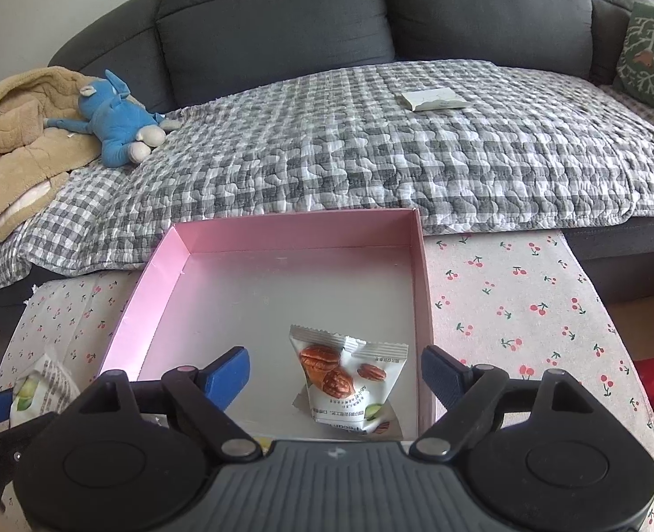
Prompt: How much is the distance from point (392, 241) to the blue plush toy seen at (117, 119)? Use a full sentence.
Response: The vector from point (392, 241) to the blue plush toy seen at (117, 119) has a length of 0.64 metres.

Prompt: Is the separation between the checked quilt seen at (382, 150) and the camera under 0.6 metres?
Response: Yes.

Prompt: closer to camera: point (415, 387) or the blue plush toy seen at (117, 119)? Use a full sentence.
Response: Of point (415, 387) and the blue plush toy seen at (117, 119), the shallower in depth is point (415, 387).

Prompt: Estimate the camera's range to the pink open box seen at (289, 232). Use a full sentence.
Response: From the look of it, the pink open box seen at (289, 232) is 0.32 metres from the camera.

Prompt: Guess how far the white paper pack seen at (433, 99) is from the lens. Use a full sentence.
Response: The z-distance from the camera to the white paper pack seen at (433, 99) is 0.39 metres.

